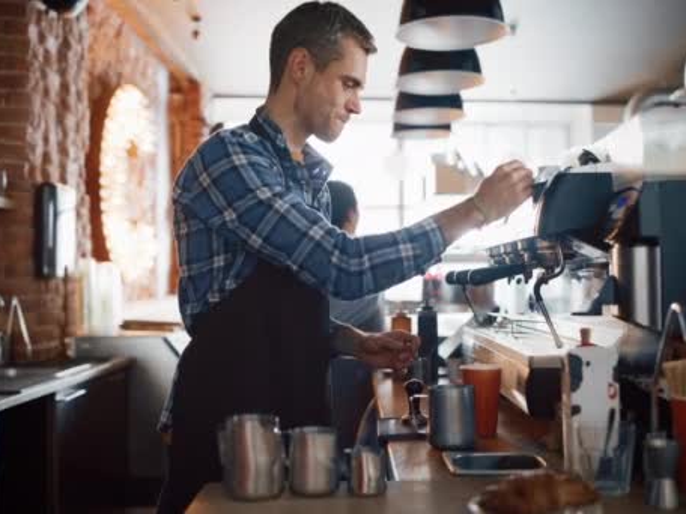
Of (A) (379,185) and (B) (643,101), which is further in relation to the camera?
(A) (379,185)

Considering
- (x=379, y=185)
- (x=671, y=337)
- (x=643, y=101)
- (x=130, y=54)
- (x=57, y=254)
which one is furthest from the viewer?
(x=379, y=185)

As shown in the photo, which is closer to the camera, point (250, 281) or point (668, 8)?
point (250, 281)

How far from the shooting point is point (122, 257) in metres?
5.31

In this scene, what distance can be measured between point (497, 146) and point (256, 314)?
7940 millimetres

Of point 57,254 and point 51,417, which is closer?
point 51,417

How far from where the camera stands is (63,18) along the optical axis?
13.2ft

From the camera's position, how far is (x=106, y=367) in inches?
153

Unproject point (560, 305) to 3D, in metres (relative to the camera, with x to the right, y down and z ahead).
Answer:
(0.65, 0.15, 2.43)

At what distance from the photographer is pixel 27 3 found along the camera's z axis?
11.9 ft

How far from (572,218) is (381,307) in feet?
6.73

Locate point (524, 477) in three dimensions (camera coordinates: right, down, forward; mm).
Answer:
(232, 283, 1041)

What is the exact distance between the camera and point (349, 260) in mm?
1535

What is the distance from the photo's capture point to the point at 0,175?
354 centimetres

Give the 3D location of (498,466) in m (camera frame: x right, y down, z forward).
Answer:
(0.28, 0.38, 1.48)

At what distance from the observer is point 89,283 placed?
14.1 ft

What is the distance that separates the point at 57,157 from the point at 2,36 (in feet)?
2.14

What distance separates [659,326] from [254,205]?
2.70 feet

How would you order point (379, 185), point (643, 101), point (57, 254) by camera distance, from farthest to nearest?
point (379, 185) → point (643, 101) → point (57, 254)

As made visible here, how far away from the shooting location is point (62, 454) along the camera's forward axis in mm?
3282

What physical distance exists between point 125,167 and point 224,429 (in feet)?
14.6

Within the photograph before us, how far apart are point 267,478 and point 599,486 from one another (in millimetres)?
499

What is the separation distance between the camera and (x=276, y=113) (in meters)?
1.77
